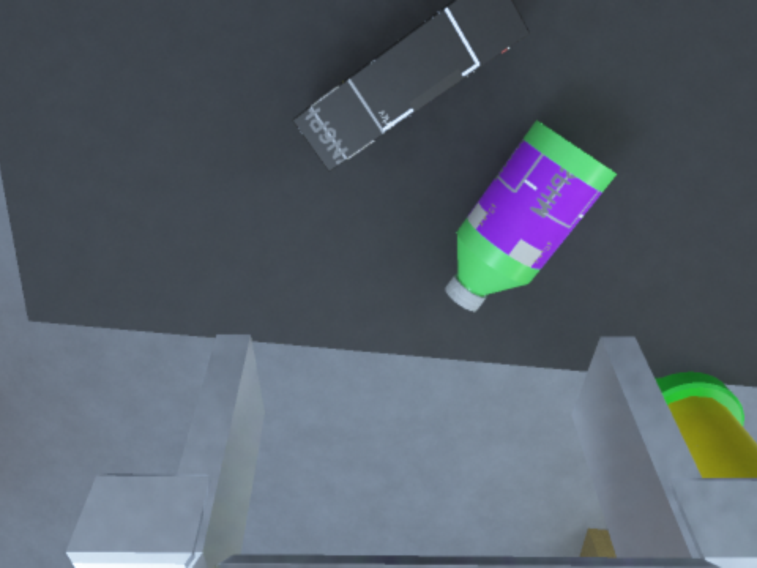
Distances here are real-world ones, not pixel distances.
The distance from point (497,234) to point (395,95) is 4.7 inches.
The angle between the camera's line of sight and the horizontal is 66 degrees.
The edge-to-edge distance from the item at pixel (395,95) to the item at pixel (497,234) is 2.2 inches.
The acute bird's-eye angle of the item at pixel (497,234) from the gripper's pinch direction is 59 degrees.
